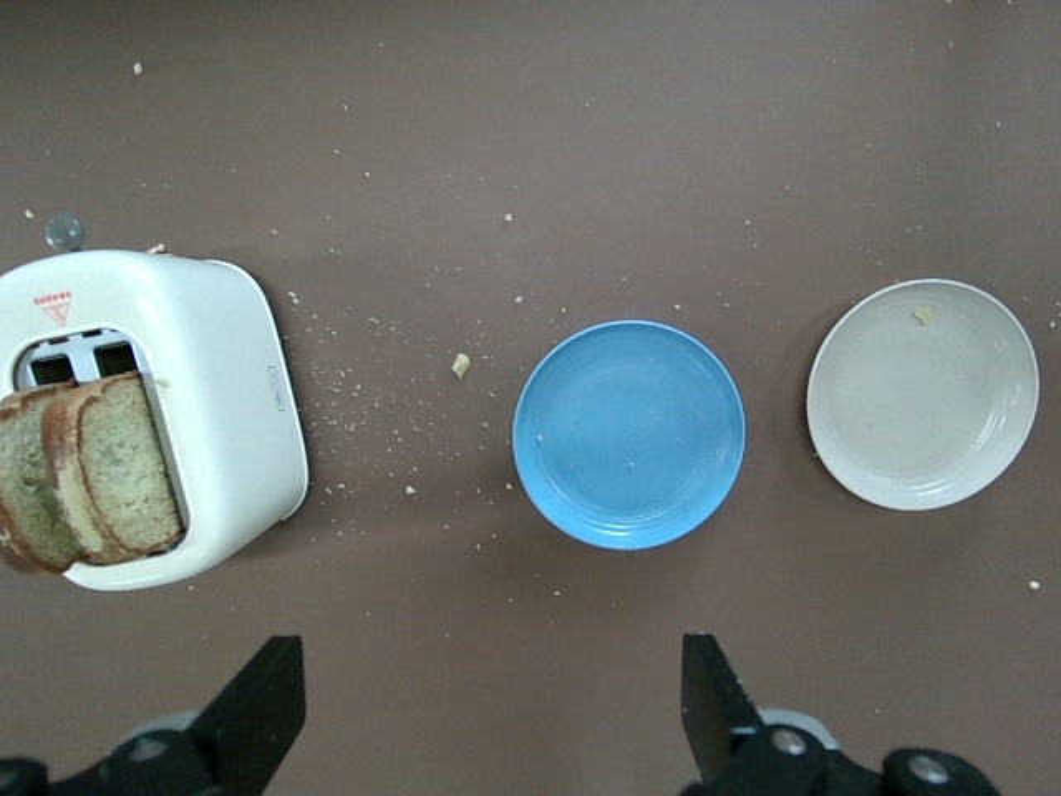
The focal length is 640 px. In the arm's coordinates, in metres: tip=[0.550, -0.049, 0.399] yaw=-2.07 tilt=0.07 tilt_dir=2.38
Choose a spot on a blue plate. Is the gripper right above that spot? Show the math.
Blue plate: at (627, 430)
Where the gripper would land: (532, 405)
Offset right in the picture ~ 0.081 m
Offset up in the picture ~ -0.026 m
Picture right, in the arm's axes = (cos(yaw), sin(yaw)) = (cos(-2.07), sin(-2.07)) = (-0.479, -0.878)
Picture up, in the arm's axes = (-sin(yaw), cos(yaw)) = (0.878, -0.479)
Move = offset right * picture right + offset up * picture up = 0.081 * (-0.479, -0.878) + (-0.026) * (0.878, -0.479) = (-0.062, -0.059) m
Goal = tip + move = (0.550, -0.049) + (-0.062, -0.059) = (0.488, -0.108) m
Length of the move = sqrt((-0.062)**2 + (-0.059)**2) = 0.086 m
Lined up (within 0.02 m)? 0.086 >= 0.02, so no
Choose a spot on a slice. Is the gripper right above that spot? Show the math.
Slice: at (111, 485)
Where the gripper would land: (532, 405)
Offset right in the picture ~ -0.238 m
Offset up in the picture ~ -0.011 m
Picture right, in the arm's axes = (cos(yaw), sin(yaw)) = (cos(-2.07), sin(-2.07)) = (-0.479, -0.878)
Picture up, in the arm's axes = (-sin(yaw), cos(yaw)) = (0.878, -0.479)
Move = offset right * picture right + offset up * picture up = -0.238 * (-0.479, -0.878) + (-0.011) * (0.878, -0.479) = (0.104, 0.214) m
Goal = tip + move = (0.550, -0.049) + (0.104, 0.214) = (0.654, 0.165) m
Length of the move = sqrt(0.104**2 + 0.214**2) = 0.238 m
Lined up (within 0.02 m)? 0.238 >= 0.02, so no
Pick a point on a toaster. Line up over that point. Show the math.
Toaster: at (96, 314)
Where the gripper would land: (532, 405)
Offset right in the picture ~ -0.266 m
Offset up in the picture ~ 0.086 m
Picture right, in the arm's axes = (cos(yaw), sin(yaw)) = (cos(-2.07), sin(-2.07)) = (-0.479, -0.878)
Picture up, in the arm's axes = (-sin(yaw), cos(yaw)) = (0.878, -0.479)
Move = offset right * picture right + offset up * picture up = -0.266 * (-0.479, -0.878) + 0.086 * (0.878, -0.479) = (0.203, 0.192) m
Goal = tip + move = (0.550, -0.049) + (0.203, 0.192) = (0.753, 0.143) m
Length of the move = sqrt(0.203**2 + 0.192**2) = 0.279 m
Lined up to begin with (within 0.02 m)? 0.279 >= 0.02, so no
